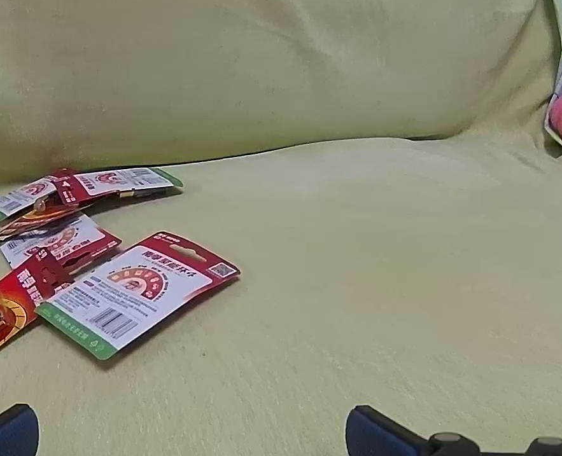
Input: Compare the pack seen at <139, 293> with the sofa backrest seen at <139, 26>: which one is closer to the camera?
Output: the pack
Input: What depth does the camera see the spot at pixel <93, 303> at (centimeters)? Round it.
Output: 28 cm
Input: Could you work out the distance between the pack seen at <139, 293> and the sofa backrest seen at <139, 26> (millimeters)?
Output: 324 mm
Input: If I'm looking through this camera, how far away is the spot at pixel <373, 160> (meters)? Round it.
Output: 0.55 m
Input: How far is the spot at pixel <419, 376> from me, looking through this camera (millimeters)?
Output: 262 mm
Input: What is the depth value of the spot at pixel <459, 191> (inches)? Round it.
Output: 20 in
